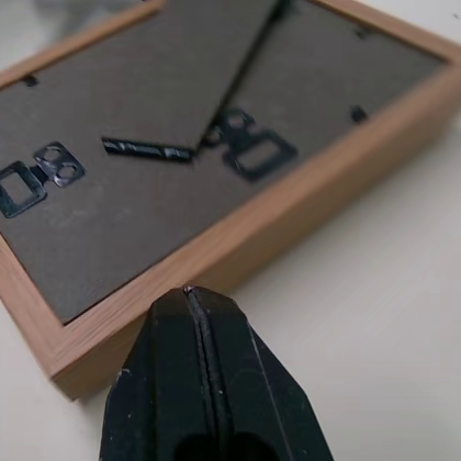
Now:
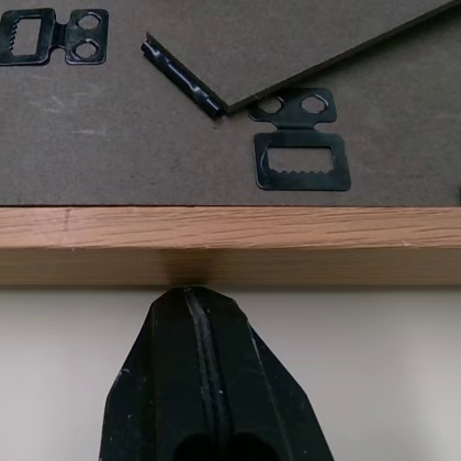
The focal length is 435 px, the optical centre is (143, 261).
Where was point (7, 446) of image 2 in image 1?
out of view
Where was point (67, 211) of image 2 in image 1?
moved
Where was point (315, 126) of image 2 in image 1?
moved
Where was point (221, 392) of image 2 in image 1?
on the gripper
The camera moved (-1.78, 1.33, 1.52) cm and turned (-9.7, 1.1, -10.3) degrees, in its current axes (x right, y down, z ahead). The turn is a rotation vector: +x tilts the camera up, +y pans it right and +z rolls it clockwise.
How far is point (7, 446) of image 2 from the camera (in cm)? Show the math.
Match in image 1: out of view, so can't triangulate
Estimated depth ≈ 9.0 cm
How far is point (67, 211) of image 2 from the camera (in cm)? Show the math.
Match in image 1: it moved, so can't triangulate
Estimated depth ≈ 8.6 cm
